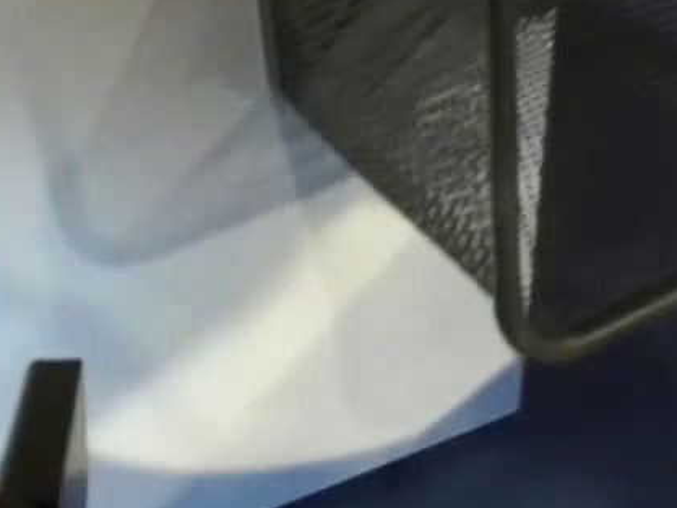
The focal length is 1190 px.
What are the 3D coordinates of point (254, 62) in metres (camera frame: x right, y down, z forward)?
(-0.021, -0.048, 0.297)

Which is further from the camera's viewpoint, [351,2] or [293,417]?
[293,417]

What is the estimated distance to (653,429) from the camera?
42.2cm

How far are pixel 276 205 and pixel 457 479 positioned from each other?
0.130 m

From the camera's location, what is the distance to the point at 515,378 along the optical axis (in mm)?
411

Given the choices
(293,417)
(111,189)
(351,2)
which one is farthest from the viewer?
(293,417)

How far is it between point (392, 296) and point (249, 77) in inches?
3.65

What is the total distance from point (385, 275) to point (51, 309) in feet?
0.339

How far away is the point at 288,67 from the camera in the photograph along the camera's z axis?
0.935ft

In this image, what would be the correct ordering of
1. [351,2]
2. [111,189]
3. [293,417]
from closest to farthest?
[351,2] → [111,189] → [293,417]

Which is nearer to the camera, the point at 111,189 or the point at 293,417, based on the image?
the point at 111,189

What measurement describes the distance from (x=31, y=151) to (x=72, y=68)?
0.073 ft

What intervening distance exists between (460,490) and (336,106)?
0.179 m

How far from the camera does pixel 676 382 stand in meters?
0.442

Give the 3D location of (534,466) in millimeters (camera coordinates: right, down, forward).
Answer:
(64, 71, 406)

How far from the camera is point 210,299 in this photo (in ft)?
1.075

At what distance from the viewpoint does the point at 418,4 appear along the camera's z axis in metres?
0.217

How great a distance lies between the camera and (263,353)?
347 millimetres

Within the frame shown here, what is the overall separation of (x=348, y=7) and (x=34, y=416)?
0.132 meters

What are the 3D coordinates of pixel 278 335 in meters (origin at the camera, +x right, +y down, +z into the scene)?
(-0.018, 0.024, 0.347)

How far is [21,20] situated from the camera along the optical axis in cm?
26.0

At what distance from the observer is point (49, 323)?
30.4 cm
